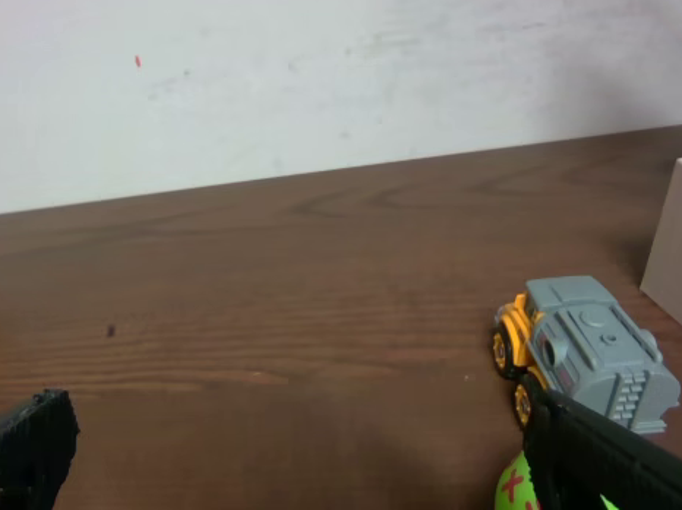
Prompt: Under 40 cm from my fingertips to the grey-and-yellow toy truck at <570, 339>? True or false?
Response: True

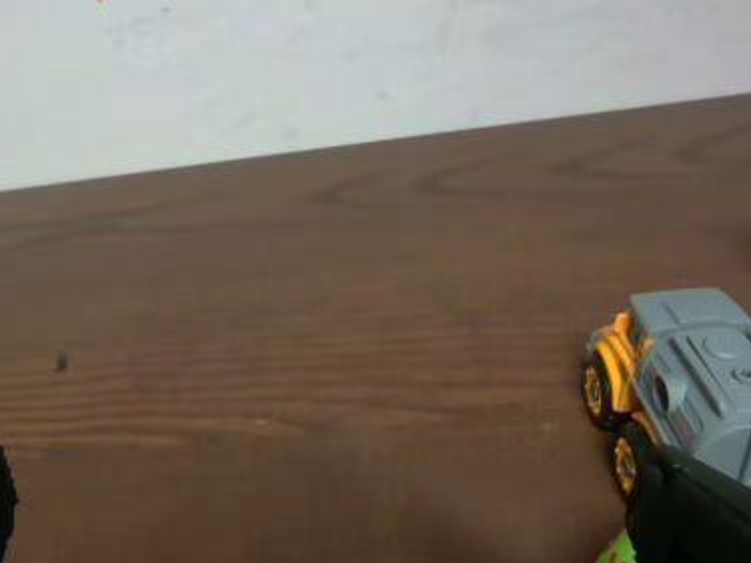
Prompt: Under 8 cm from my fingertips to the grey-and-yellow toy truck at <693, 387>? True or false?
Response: False

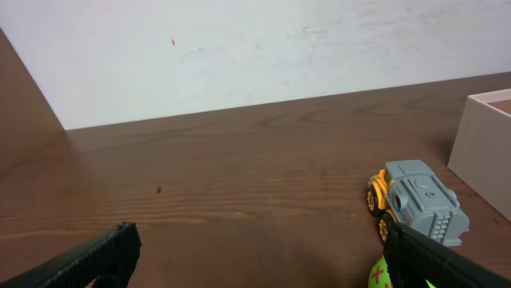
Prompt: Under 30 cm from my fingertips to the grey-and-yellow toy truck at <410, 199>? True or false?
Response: True

